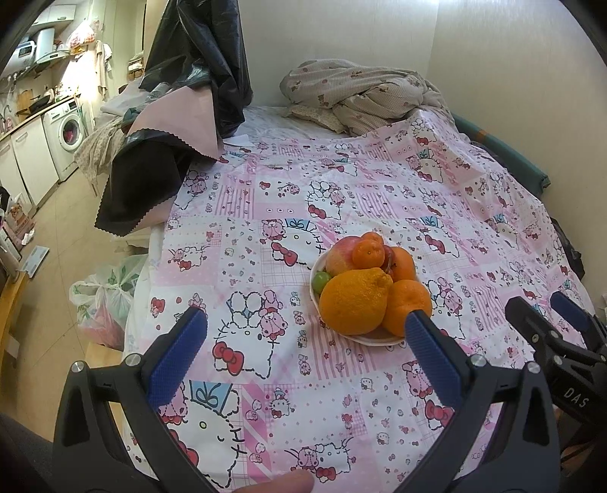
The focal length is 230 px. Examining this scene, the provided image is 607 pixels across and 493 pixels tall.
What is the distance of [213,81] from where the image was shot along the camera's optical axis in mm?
548

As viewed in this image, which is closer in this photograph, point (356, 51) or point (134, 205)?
point (134, 205)

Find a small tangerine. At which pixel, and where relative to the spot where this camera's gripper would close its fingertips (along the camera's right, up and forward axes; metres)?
[365, 253], offset (0.081, 0.021, 0.171)

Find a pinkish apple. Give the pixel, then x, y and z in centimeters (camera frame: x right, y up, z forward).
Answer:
(339,254), at (5.0, -1.7, 34.1)

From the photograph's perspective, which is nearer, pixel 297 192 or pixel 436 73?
pixel 297 192

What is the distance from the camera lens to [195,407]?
199 millimetres

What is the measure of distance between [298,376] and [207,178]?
18.02 inches

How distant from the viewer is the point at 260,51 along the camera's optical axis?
43.14 inches

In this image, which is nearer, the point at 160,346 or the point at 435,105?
the point at 160,346

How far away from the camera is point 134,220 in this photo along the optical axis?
0.393 m

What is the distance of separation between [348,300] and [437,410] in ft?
0.720

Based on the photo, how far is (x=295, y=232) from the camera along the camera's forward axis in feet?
1.484

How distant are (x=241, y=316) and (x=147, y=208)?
0.992 ft

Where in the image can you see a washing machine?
[70,133]

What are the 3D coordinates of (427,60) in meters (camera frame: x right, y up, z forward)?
(0.969, 1.439, 1.228)

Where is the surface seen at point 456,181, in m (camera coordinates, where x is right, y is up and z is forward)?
(0.518, 0.210, 0.656)

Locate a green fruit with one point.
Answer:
[320, 281]

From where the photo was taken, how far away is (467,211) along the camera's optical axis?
0.611 m

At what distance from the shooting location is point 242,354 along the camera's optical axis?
0.258 m

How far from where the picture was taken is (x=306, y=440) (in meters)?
0.194

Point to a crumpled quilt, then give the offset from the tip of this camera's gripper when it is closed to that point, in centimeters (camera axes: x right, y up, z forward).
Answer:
[360, 95], offset (24.4, 68.8, 73.6)

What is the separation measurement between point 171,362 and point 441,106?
1.319 meters

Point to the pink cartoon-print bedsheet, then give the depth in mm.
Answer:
(265, 212), 492 mm
